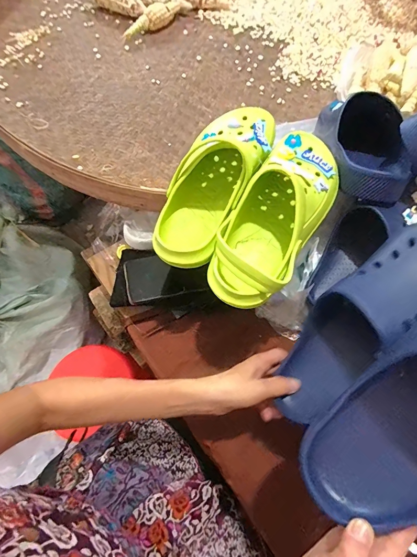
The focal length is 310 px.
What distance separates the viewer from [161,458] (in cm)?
51.7

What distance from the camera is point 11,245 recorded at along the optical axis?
1.211 metres

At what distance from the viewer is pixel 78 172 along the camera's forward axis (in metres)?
0.528

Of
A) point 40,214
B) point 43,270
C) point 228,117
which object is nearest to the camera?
point 228,117

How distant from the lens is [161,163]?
63.0 centimetres

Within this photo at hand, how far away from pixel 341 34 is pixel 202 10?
0.381m

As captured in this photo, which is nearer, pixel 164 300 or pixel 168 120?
pixel 164 300

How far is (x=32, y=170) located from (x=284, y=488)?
4.390 ft

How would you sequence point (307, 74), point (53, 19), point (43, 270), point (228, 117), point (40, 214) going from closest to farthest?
point (228, 117), point (307, 74), point (53, 19), point (43, 270), point (40, 214)

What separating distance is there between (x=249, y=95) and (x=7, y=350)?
41.08 inches

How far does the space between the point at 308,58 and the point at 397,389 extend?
84.2cm

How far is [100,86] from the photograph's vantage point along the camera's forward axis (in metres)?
0.762

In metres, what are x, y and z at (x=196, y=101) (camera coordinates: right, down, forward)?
(-0.029, -0.410, 0.729)

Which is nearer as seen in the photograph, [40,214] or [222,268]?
[222,268]

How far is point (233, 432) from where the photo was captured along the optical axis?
470mm

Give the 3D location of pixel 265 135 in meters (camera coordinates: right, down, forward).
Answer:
(0.088, -0.219, 0.481)

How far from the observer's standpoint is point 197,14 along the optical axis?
86.2 centimetres

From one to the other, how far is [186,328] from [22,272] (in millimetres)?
952

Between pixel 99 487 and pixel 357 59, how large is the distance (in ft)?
2.980

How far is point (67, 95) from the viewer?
29.45 inches

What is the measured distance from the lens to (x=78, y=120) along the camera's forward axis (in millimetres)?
697

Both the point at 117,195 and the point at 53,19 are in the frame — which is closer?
the point at 117,195

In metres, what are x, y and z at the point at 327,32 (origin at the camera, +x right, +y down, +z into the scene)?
(0.314, -0.647, 0.829)
